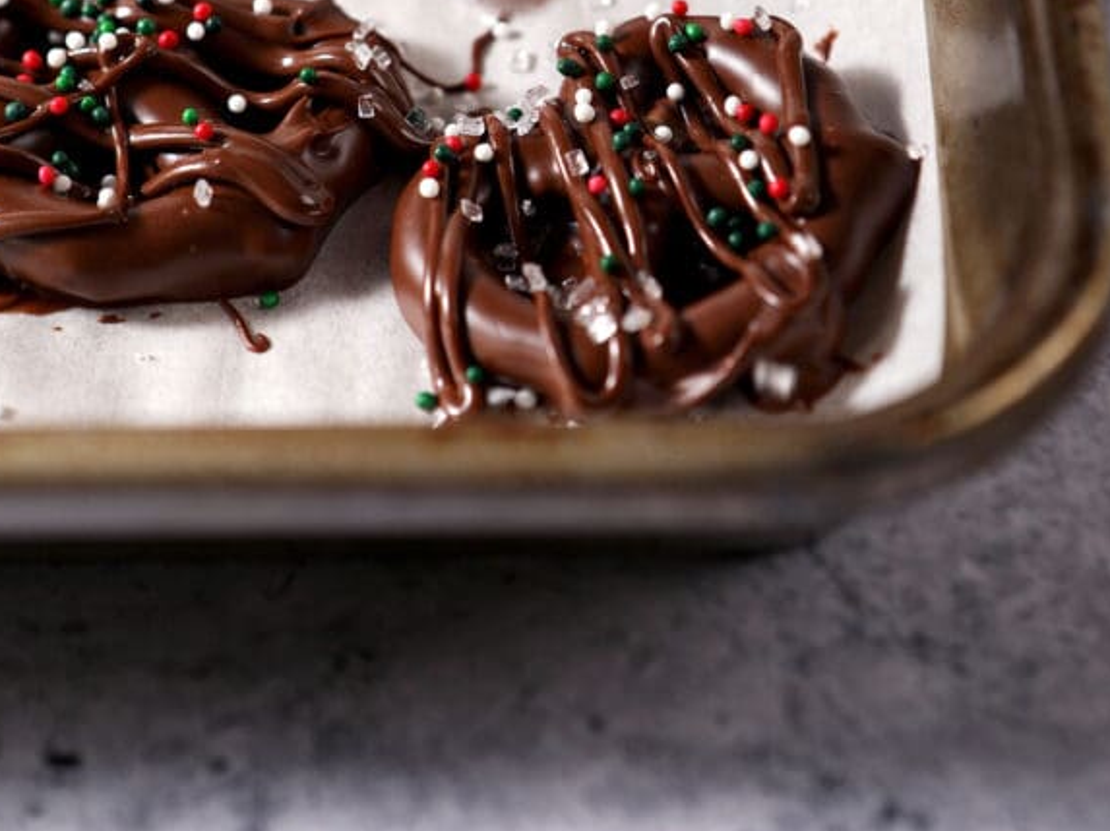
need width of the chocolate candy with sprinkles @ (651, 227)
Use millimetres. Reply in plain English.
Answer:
Probably around 50 mm.
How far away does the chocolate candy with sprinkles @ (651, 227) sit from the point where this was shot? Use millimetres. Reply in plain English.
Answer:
The camera is 284 mm from the chocolate candy with sprinkles @ (651, 227).
